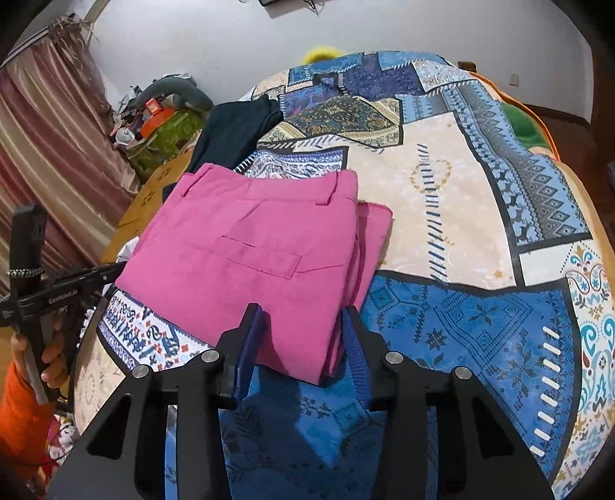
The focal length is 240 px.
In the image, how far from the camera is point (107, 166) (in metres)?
1.286

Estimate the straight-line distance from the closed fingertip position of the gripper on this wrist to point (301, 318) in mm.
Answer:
14

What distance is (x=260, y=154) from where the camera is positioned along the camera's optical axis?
317 mm

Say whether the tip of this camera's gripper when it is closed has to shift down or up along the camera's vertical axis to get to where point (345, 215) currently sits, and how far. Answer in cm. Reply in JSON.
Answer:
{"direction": "up", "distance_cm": 6.2}

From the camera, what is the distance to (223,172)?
0.229 m

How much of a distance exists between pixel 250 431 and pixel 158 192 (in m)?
0.823

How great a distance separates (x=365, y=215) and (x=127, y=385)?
0.164 metres

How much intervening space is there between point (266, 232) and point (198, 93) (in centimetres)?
173.2

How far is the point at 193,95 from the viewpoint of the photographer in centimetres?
126.2

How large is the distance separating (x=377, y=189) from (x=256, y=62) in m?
1.502

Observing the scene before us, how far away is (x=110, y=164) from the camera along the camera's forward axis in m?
1.312

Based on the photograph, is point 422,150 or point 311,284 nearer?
point 311,284

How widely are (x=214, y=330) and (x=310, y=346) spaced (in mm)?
51

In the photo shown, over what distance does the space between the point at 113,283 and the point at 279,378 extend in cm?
20.4

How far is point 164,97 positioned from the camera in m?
1.174

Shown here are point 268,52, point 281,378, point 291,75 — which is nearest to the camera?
point 281,378

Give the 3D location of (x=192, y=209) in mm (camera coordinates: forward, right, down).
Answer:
(196, -97, -41)

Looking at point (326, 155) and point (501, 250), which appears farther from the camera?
point (326, 155)

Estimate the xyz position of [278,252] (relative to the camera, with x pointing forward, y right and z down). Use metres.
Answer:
(0.140, -0.013, -0.001)

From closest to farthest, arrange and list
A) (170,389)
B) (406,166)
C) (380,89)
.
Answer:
(170,389) → (406,166) → (380,89)

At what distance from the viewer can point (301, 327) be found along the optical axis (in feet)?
0.373

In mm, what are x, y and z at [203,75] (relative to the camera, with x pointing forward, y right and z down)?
(1212, -679, -1266)

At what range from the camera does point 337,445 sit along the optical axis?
0.085 metres

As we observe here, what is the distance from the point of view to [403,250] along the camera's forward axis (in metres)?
0.176

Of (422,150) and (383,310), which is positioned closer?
(383,310)

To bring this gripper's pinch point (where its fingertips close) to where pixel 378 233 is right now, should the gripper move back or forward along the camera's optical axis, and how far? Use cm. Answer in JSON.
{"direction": "forward", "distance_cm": 2.3}

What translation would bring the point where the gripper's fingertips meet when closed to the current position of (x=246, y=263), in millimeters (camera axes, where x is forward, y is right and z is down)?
(10, -33, -32)
